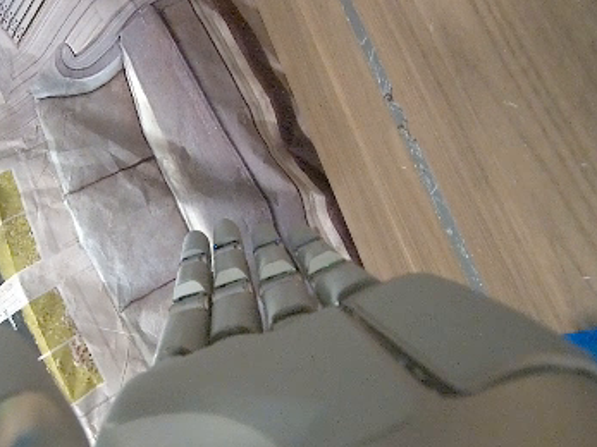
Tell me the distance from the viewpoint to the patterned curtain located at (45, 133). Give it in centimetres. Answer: Around 53.6 cm.
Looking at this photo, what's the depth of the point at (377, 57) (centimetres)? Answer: Around 32.7 cm.
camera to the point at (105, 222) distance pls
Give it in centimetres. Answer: Around 50.0 cm.
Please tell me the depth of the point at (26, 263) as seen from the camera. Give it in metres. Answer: Around 0.460 m.
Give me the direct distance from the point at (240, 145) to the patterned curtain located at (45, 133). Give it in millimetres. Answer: Around 310 mm.
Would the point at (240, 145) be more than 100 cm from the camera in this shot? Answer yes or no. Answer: No.
